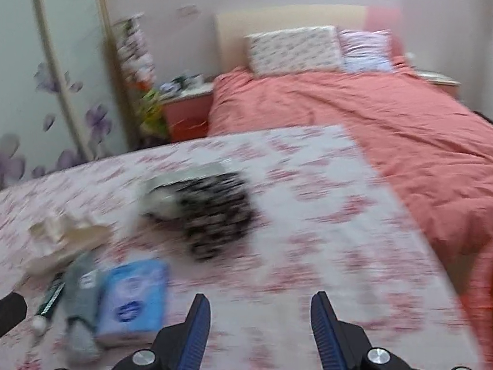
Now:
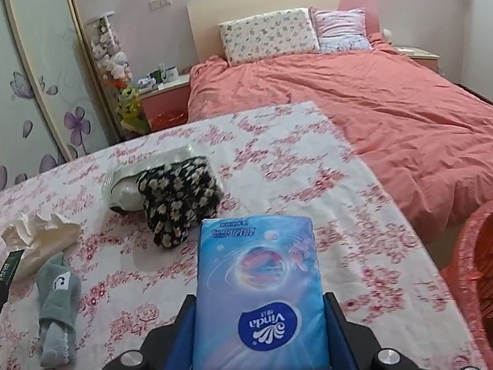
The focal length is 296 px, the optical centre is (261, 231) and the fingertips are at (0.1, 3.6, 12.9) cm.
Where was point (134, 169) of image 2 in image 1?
[170, 178]
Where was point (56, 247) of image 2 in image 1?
[84, 246]
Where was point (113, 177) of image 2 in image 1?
[148, 184]
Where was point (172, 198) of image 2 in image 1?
[210, 212]
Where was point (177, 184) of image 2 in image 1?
[216, 199]
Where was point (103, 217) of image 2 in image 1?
[134, 221]
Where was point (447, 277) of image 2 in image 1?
[462, 305]
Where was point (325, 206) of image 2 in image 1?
[353, 231]
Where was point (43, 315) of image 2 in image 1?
[70, 313]
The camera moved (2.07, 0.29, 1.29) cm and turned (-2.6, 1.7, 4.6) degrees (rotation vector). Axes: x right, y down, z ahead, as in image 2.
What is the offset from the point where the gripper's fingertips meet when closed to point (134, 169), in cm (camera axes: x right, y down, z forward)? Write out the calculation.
Match in image 1: (170, 178)
Lens distortion: too large to triangulate
Estimated depth ≈ 27.0 cm
Right of the camera ≈ -12.6 cm
Down from the camera ≈ -6.2 cm
From the fingertips = (right, down, depth) - fingertips = (-12.6, -6.2, 27.0) - (0.1, 3.6, 12.9) = (-12.7, -9.8, 14.1) cm
Between the fingers? no
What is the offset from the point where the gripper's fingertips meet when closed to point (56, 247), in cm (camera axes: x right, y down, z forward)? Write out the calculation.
Match in image 1: (84, 246)
Lens distortion: too large to triangulate
Estimated depth ≈ 25.2 cm
Right of the camera ≈ -21.3 cm
Down from the camera ≈ 1.6 cm
From the fingertips = (right, down, depth) - fingertips = (-21.3, 1.6, 25.2) - (0.1, 3.6, 12.9) = (-21.4, -2.0, 12.3) cm
Between the fingers? no
